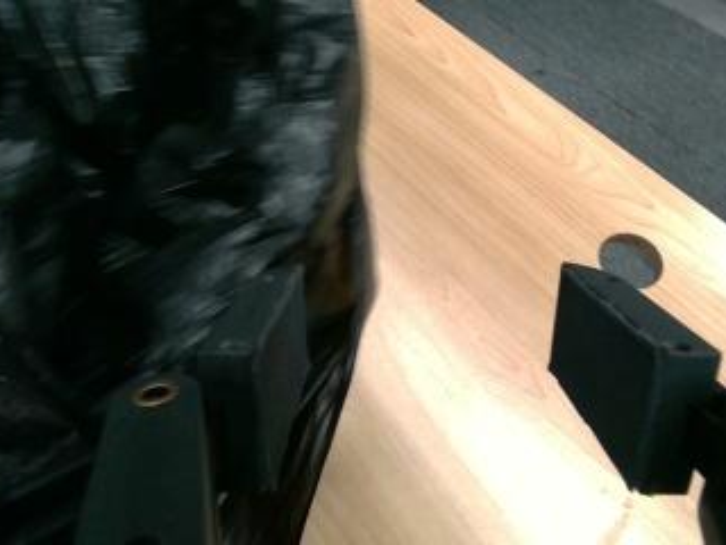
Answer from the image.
Operator: Distance of the surface at (382, 307) from the lens? Round it. Spell it out.
Robot: thirty-eight centimetres
Operator: From this vantage point, how far off is the surface at (606, 69)? Round it. Spell it out.
Robot: one hundred twenty-nine centimetres
Operator: Say how much deeper the surface at (441, 69) sits than the surface at (169, 384). Round it. Spell it out.
Robot: forty-one centimetres
Operator: Which is further off, the surface at (389, 464) or the surface at (534, 94)?
Robot: the surface at (534, 94)
Operator: In this picture, how far from the camera is the surface at (550, 223)? Round it. Spell it out.
Robot: forty centimetres
Operator: Straight-line distance, the surface at (534, 94) to the surface at (606, 69)? Round it. Spell it out.
Robot: one hundred four centimetres
Operator: How far apart, point to point, are the surface at (441, 69) and the surface at (550, 223)? Round it. Spell it out.
Robot: twenty centimetres
